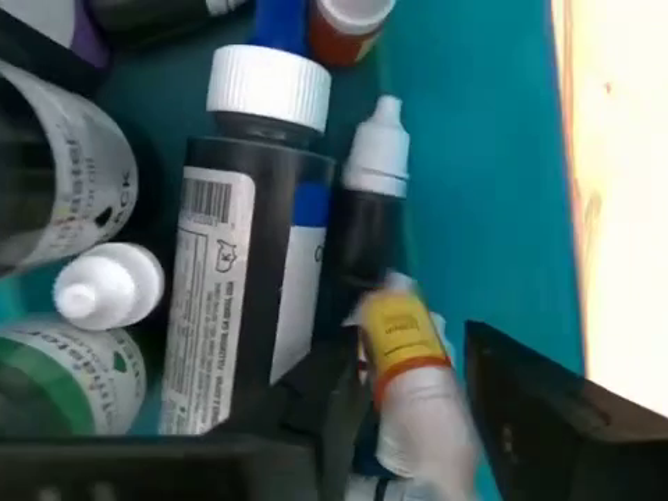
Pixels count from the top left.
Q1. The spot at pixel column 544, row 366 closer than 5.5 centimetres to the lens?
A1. nope

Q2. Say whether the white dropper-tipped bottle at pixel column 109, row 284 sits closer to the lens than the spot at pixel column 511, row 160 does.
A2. yep

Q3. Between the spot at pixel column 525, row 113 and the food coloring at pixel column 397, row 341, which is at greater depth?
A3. spot at pixel column 525, row 113

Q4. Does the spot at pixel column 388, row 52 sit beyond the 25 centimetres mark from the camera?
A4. nope

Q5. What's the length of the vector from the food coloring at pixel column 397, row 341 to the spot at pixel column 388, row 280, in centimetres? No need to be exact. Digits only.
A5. 2

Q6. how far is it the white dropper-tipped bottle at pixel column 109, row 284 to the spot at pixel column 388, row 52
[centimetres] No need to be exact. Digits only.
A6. 8

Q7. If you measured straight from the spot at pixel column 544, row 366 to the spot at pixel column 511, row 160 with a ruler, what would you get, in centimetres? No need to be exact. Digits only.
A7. 6

